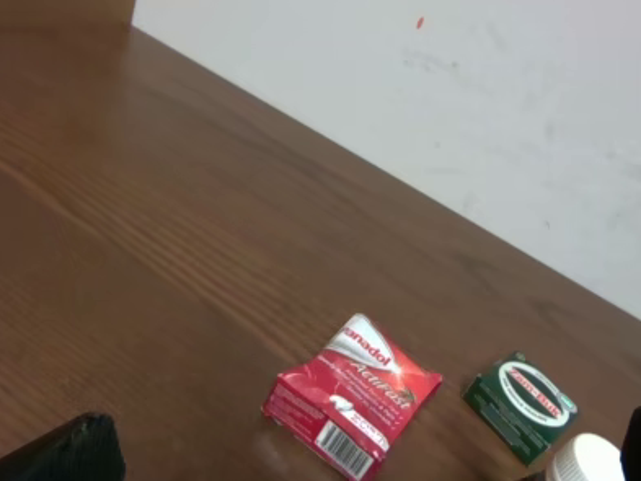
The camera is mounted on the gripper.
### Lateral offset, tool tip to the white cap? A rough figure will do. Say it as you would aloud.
right by nine centimetres

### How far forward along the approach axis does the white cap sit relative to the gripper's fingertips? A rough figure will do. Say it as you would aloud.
seven centimetres

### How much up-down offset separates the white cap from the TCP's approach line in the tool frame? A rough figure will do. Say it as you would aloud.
down by nine centimetres

